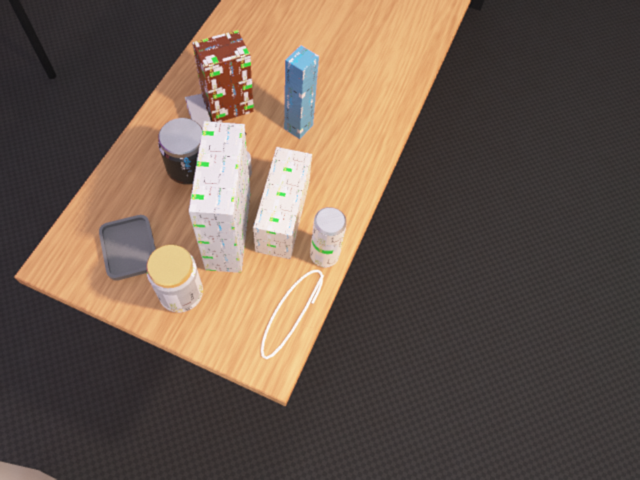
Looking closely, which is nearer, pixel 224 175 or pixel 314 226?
pixel 224 175

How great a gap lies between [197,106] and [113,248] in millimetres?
323

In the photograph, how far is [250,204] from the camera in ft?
3.559

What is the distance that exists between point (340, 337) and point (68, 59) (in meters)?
1.338

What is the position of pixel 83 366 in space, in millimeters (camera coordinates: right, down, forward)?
(-627, 336, 1535)

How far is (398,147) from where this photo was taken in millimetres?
1164

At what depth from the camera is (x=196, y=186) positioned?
2.776ft

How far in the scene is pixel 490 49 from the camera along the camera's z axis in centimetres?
213.7

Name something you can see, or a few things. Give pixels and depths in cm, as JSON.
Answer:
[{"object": "box", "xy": [282, 203], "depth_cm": 97.9}, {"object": "tray", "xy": [126, 246], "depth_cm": 102.8}]

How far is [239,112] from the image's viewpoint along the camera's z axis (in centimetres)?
116.2

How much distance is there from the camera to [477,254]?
5.765 ft

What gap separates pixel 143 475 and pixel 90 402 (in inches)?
9.27

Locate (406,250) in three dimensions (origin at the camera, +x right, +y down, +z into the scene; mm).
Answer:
(261, 32, 1748)

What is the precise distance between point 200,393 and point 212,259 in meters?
0.675

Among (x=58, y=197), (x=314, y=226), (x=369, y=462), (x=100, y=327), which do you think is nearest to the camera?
(x=314, y=226)

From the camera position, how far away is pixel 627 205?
1871 mm

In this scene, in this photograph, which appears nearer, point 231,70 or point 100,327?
point 231,70

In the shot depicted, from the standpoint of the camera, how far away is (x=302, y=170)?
1011 mm
